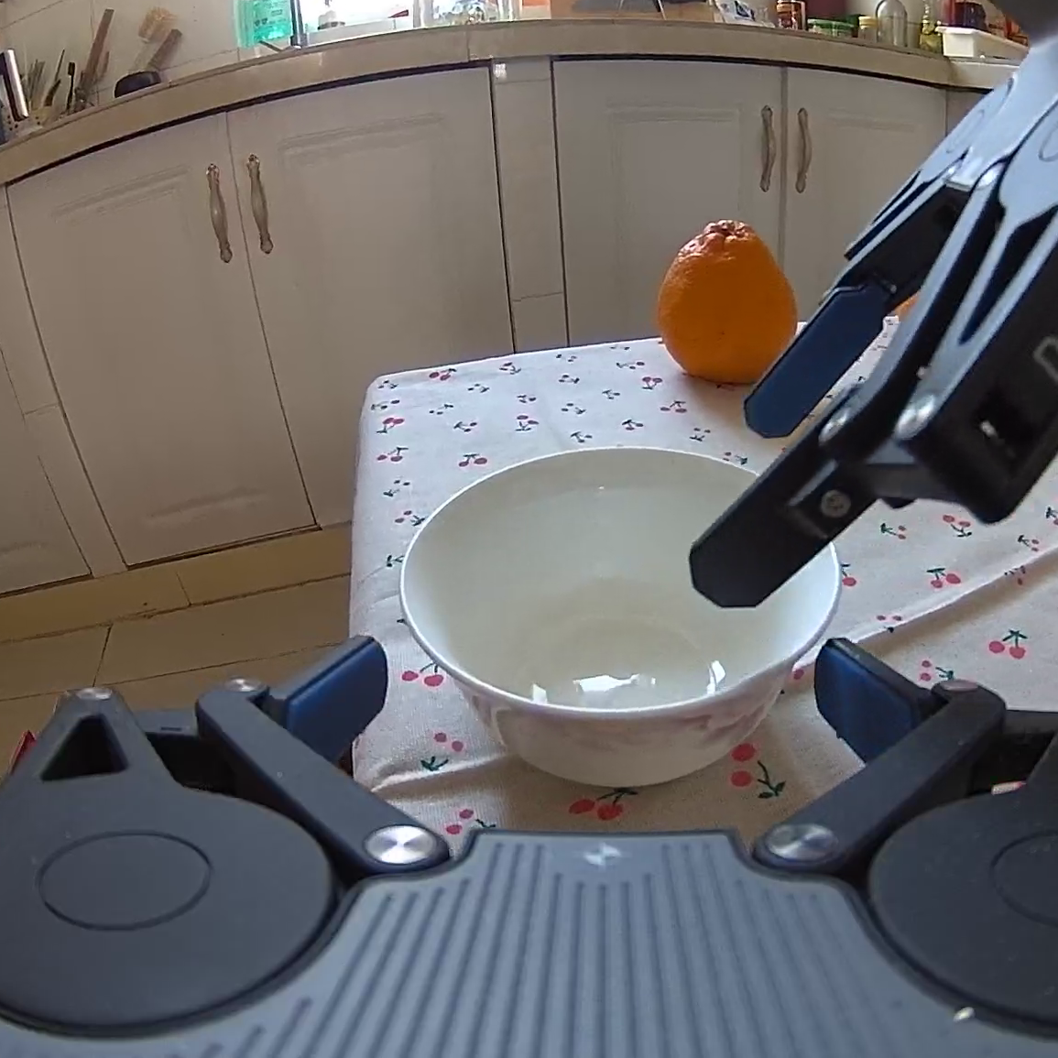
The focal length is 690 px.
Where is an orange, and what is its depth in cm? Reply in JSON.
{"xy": [728, 307], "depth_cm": 35.6}
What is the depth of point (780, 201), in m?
1.029
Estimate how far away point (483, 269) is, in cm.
94.7
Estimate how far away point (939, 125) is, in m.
1.028
